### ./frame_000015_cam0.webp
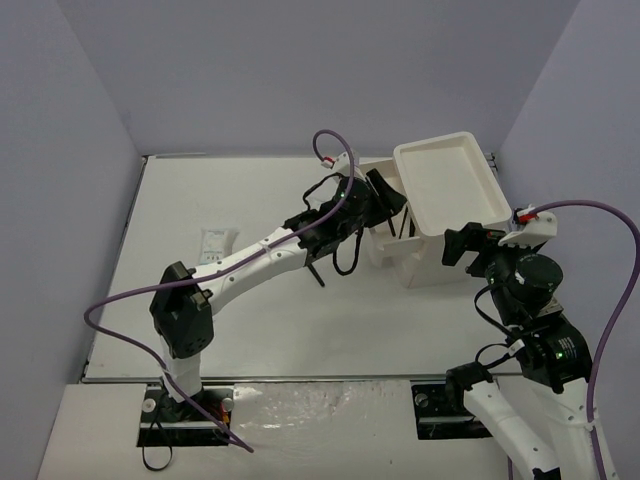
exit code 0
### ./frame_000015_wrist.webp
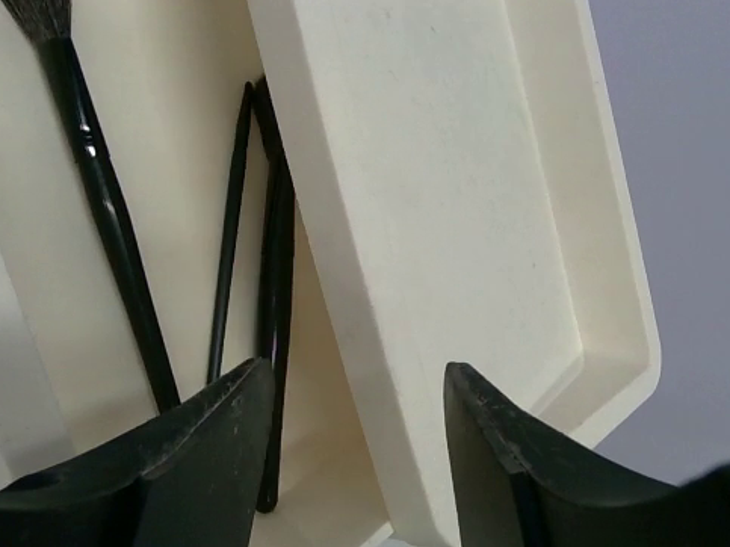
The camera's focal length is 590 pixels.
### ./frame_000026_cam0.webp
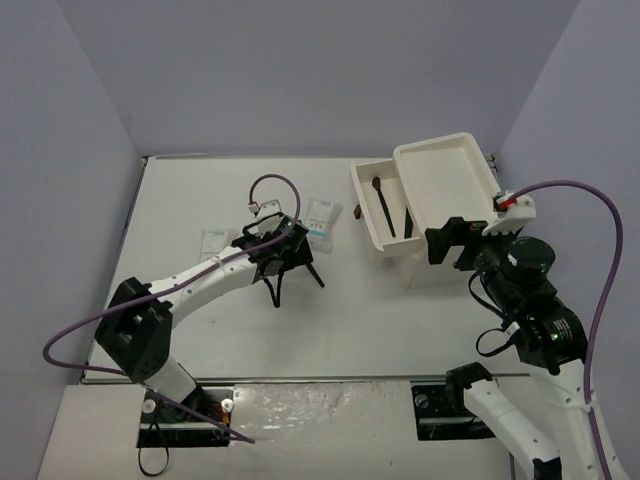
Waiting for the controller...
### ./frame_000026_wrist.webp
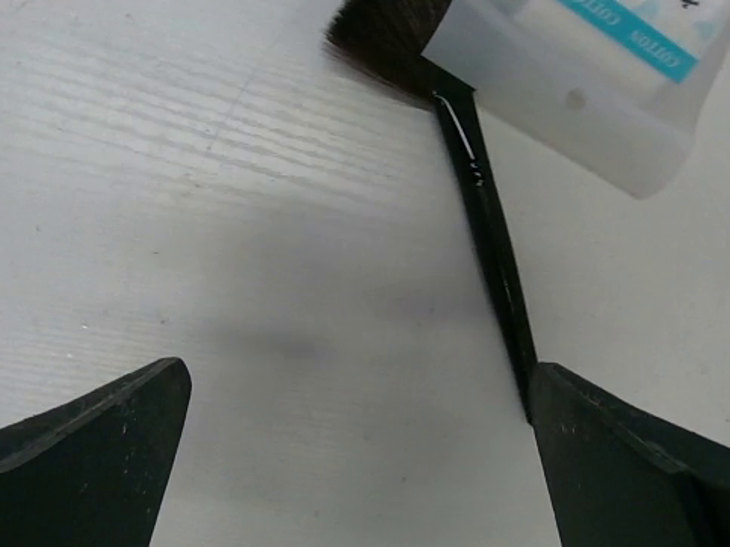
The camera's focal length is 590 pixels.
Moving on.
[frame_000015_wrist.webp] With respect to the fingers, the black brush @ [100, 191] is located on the left.
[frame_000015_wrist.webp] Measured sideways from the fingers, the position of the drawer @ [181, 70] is 7.9 centimetres left.
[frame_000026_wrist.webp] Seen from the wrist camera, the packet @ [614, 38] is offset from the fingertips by 8.6 centimetres right.
